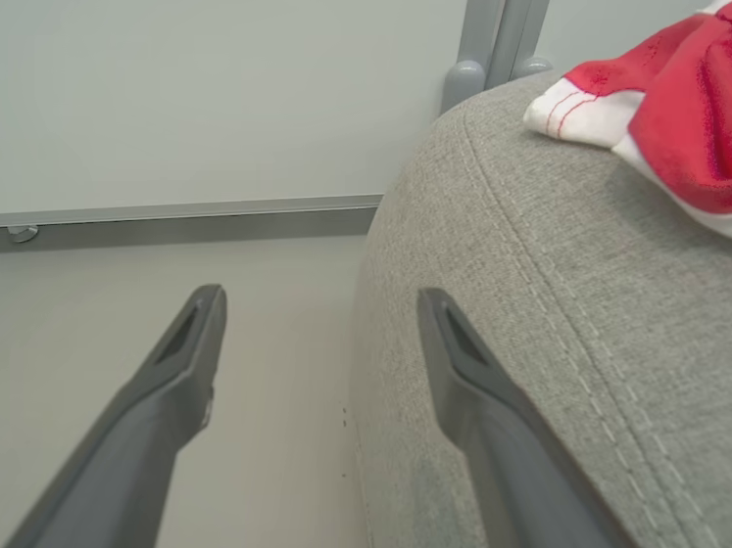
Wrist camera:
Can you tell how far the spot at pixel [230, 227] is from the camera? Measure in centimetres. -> Approximately 64.3 centimetres.
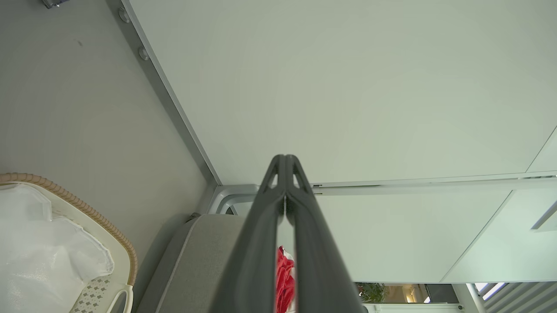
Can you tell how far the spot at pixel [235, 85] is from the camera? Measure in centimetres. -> Approximately 61.2 centimetres.
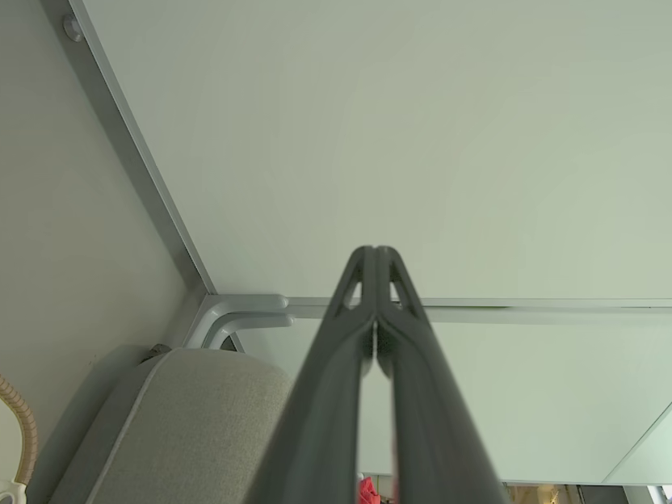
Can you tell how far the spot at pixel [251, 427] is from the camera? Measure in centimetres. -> Approximately 56.8 centimetres.
